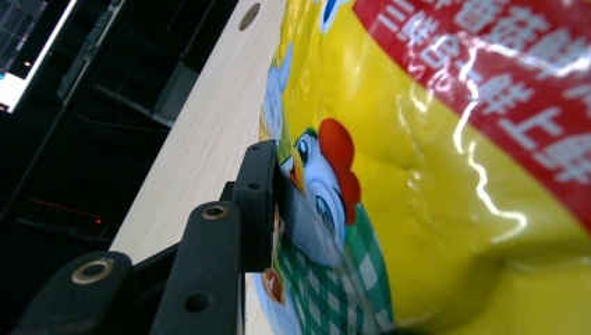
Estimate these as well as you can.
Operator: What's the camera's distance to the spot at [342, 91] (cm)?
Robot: 6.4 cm
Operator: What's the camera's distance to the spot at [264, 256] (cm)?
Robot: 9.0 cm
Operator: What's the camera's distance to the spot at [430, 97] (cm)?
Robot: 4.9 cm
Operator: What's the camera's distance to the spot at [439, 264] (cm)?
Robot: 4.9 cm
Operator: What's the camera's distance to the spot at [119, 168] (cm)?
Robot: 184.0 cm
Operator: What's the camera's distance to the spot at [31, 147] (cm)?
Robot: 172.7 cm
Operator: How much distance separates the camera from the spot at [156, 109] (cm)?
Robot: 163.5 cm
